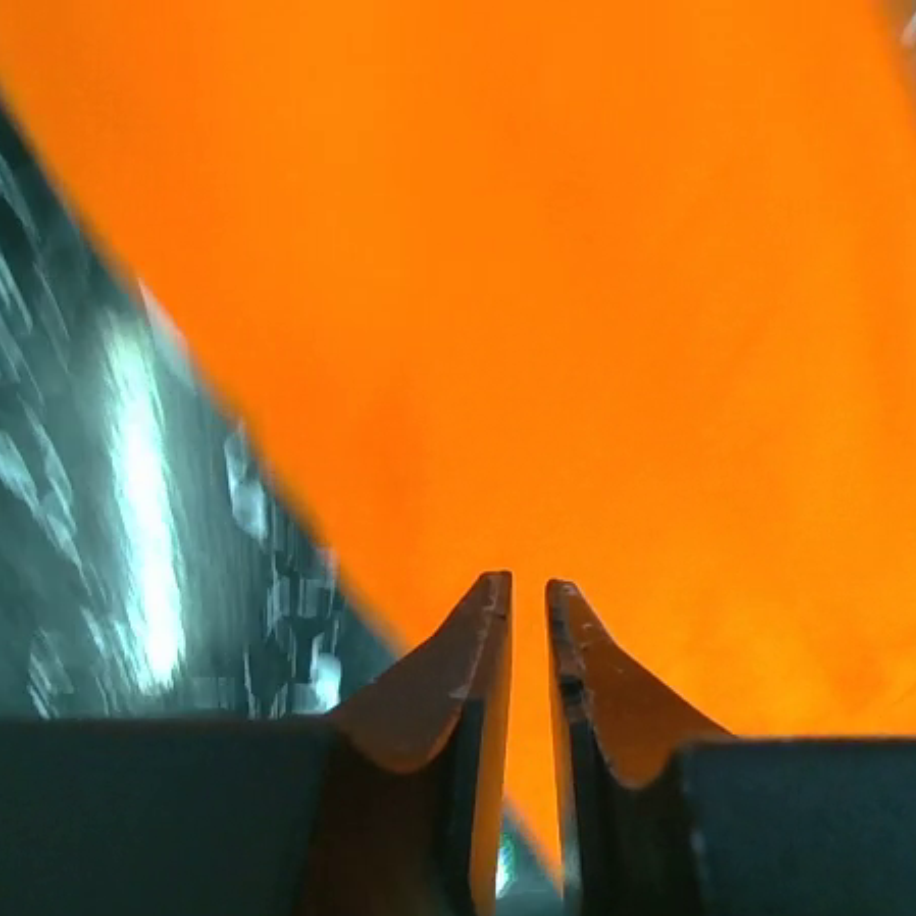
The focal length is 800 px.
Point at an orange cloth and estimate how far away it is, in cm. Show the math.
Location: (580, 290)
Edge pixels: (280, 474), (907, 68)
Size in pixels = sqrt((907 - 280)**2 + (474 - 68)**2) = 747 px
True size ~ 21.5 cm
Distance = focal length * true size / size in pixels = 800 * 21.5 / 747 = 23.0 cm
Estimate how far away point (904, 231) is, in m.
0.25
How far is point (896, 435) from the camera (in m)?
0.27
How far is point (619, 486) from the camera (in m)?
0.23
